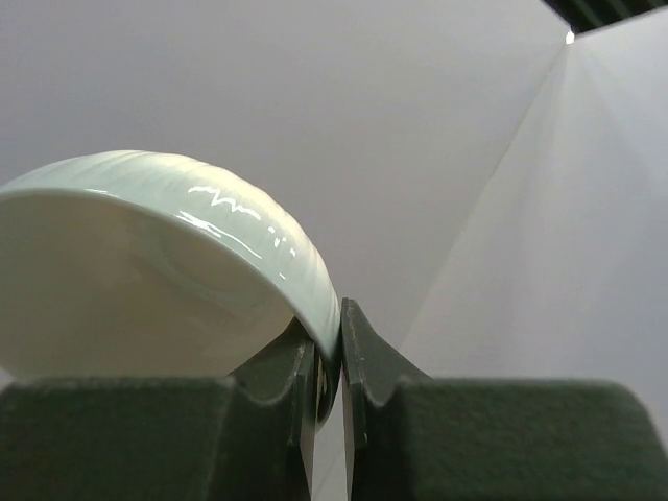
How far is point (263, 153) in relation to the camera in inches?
20.52

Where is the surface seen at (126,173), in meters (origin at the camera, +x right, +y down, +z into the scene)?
(-0.050, -0.020, 0.098)

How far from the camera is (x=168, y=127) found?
0.480m

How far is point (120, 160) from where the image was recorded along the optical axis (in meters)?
0.102

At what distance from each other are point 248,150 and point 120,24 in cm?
18.5

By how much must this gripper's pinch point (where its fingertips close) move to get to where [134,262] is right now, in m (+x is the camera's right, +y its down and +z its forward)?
(-0.077, -0.016, 0.010)

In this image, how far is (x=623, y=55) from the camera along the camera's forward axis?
1.678 ft

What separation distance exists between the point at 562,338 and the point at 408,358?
0.776 ft

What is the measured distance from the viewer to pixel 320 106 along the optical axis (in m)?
0.524

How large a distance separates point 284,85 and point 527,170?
1.154 ft

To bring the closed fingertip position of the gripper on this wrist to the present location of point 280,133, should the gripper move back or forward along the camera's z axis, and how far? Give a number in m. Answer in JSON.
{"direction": "forward", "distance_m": 0.371}

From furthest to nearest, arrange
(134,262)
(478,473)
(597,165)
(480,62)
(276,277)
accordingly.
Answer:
1. (480,62)
2. (597,165)
3. (134,262)
4. (276,277)
5. (478,473)

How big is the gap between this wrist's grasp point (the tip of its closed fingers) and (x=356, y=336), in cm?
4.7

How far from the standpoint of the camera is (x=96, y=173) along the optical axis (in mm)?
95

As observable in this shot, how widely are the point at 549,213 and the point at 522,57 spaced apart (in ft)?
0.774

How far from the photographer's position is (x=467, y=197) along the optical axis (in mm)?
613

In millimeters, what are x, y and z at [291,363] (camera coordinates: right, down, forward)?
(-9, 23, 86)

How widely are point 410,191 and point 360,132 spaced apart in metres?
0.112

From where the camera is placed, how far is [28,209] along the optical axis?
0.380 ft

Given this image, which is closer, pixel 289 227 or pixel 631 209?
pixel 289 227

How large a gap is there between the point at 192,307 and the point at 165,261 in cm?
2.4

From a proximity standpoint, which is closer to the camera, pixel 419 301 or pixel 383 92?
pixel 383 92

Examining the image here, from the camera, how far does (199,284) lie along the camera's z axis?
0.174 meters

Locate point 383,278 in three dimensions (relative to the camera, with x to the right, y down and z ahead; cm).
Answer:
(7.3, 3.4, 61.2)

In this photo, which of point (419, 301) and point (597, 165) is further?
point (419, 301)

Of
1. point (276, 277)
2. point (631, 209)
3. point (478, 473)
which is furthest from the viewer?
point (631, 209)

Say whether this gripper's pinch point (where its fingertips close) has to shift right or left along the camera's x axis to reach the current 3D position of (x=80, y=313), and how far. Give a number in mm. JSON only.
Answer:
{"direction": "left", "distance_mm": 94}
